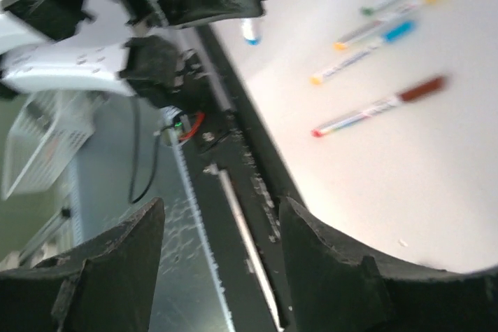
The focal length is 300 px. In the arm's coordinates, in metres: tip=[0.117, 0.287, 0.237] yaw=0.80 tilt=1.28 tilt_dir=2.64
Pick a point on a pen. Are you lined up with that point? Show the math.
Pen: at (429, 87)
Spot straight below the gripper: (367, 230)
Offset right in the image: about 0.079 m
Offset up in the image: about 0.140 m
Image right, in the arm's axes = (cos(yaw), sin(yaw)) = (cos(0.80), sin(0.80)) = (0.697, 0.717)
Image up, in the arm's axes = (-sin(yaw), cos(yaw)) = (-0.717, 0.697)
Move = offset right * image right + offset up * image up = 0.079 * (0.697, 0.717) + 0.140 * (-0.717, 0.697) = (-0.045, 0.154) m
Goal = tip + move = (0.117, 0.287) + (-0.045, 0.154) = (0.072, 0.441) m
Length of the move = sqrt((-0.045)^2 + 0.154^2) = 0.160 m
Lined up (within 0.02 m)? 0.160 >= 0.02, so no
